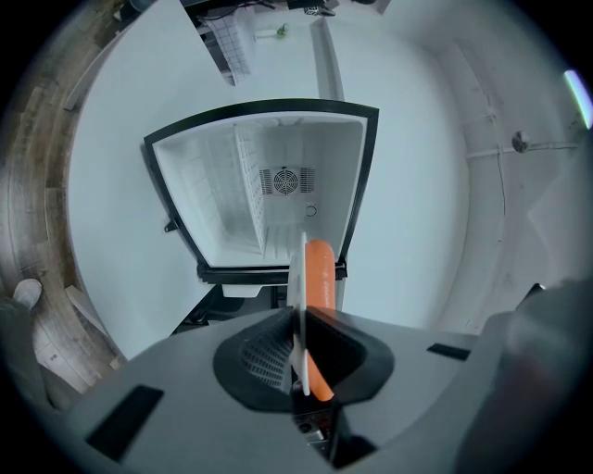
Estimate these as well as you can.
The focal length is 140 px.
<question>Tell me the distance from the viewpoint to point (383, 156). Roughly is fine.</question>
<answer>29 in</answer>
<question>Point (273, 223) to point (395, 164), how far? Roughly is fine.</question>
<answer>35 in</answer>
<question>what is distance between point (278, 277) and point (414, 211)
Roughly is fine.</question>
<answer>43 in</answer>
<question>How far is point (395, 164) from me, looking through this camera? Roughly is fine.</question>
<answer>30 in</answer>
